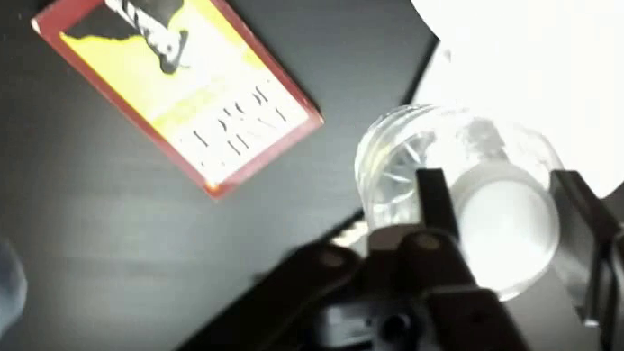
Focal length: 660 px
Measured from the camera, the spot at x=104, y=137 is 0.53 meters away.
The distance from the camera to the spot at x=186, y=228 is 0.58 meters.
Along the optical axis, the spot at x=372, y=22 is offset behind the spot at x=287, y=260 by 0.38 meters.
